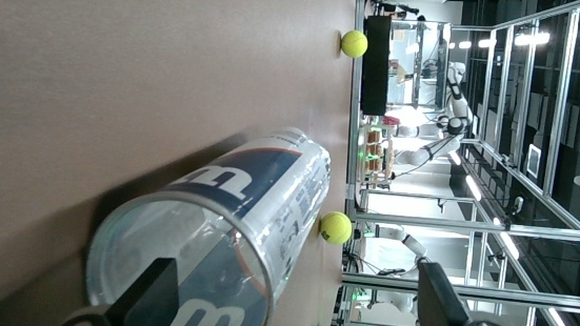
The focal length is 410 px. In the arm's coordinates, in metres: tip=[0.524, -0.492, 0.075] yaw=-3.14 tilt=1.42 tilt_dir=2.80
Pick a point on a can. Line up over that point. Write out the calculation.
Can: at (233, 221)
Where the gripper would land: (266, 281)
Error right in the picture ≈ 0.006 m (measured in the arm's xy plane; from this camera angle, the point appears left of the landing spot)
Error up in the picture ≈ 0.025 m
Picture right, in the arm's axes = (cos(yaw), sin(yaw)) = (cos(-3.14), sin(-3.14)) = (-1.000, -0.002)
Picture up, in the arm's axes = (-sin(yaw), cos(yaw)) = (0.002, -1.000)
Move = error right × picture right + error up × picture up = 0.006 × (-1.000, -0.002) + 0.025 × (0.002, -1.000) = (-0.006, -0.025) m
Goal = tip + move = (0.524, -0.492) + (-0.006, -0.025) = (0.518, -0.517) m
Distance to move = √((-0.006)² + (-0.025)²) = 0.026 m
Lined up already (within 0.02 m)? 0.026 ≥ 0.02, so no
